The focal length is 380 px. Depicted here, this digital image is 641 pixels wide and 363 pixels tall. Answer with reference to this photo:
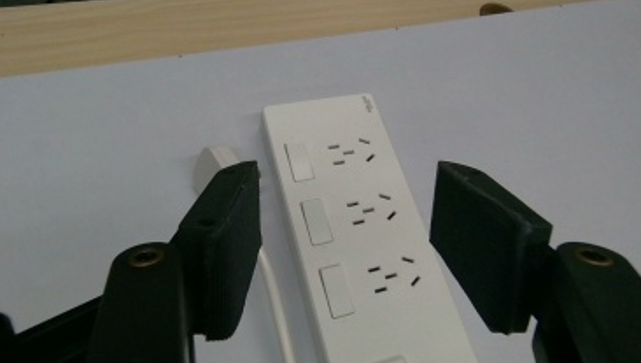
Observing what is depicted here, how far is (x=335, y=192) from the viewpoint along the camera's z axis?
248 millimetres

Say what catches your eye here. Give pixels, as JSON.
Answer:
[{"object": "plug", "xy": [216, 163]}]

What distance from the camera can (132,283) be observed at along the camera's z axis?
0.215 ft

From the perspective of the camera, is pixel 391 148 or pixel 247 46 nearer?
pixel 391 148

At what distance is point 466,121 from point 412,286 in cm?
15.9

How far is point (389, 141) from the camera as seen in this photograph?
0.890 feet

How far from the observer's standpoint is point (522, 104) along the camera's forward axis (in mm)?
336

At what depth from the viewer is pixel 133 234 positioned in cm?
24.2

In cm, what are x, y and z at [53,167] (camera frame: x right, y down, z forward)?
(-17.9, -0.9, 25.3)

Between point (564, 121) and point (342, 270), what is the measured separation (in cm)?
25.4

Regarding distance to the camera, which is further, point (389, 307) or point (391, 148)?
point (391, 148)

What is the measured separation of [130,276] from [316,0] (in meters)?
0.377

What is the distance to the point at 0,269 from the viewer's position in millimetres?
222

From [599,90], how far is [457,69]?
0.470 ft

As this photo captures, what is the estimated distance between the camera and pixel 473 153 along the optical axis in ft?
0.996

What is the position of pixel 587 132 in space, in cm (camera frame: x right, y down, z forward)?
(23.7, -4.3, 33.4)

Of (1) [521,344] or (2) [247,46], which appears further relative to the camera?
(2) [247,46]

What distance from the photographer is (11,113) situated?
0.265 meters
